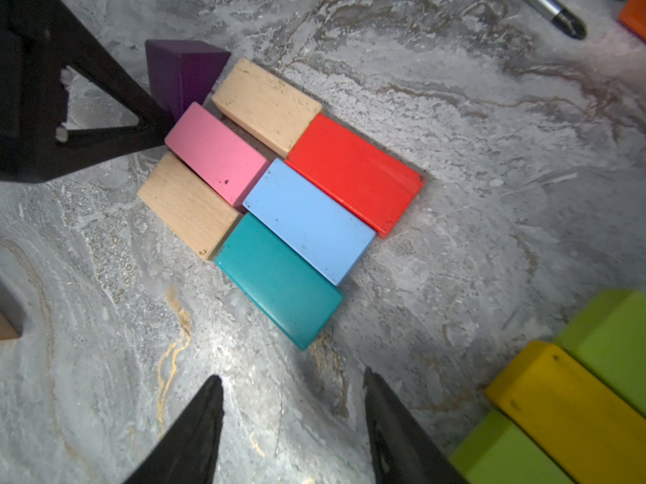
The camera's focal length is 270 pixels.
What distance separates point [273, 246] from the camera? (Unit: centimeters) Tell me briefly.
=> The estimated depth of point [273, 246] from the camera is 12.7 centimetres.
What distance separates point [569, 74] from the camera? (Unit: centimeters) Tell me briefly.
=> The estimated depth of point [569, 74] from the camera is 13.8 centimetres.
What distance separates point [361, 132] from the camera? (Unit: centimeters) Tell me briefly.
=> The estimated depth of point [361, 132] from the camera is 14.6 centimetres.
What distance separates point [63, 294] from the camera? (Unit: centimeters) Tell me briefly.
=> The estimated depth of point [63, 294] from the camera is 15.1 centimetres.
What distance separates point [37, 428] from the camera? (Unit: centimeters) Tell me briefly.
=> The estimated depth of point [37, 428] from the camera is 13.9 centimetres.
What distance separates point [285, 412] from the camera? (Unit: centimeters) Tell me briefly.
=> The estimated depth of point [285, 412] from the camera is 12.6 centimetres.
